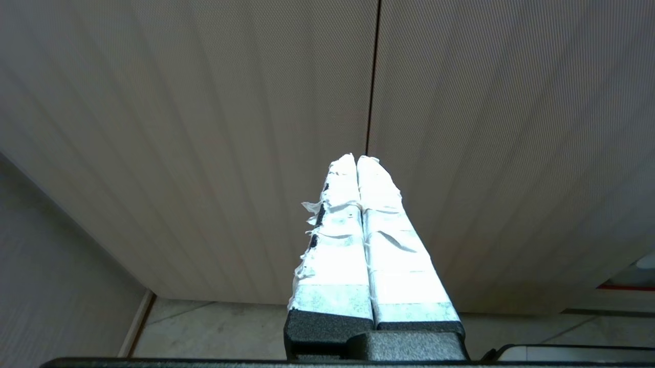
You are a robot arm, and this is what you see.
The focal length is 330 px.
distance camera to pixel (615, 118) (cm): 30
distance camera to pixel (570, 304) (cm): 63
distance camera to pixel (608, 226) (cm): 43
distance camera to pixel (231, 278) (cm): 61
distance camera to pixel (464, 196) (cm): 40
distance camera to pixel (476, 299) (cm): 64
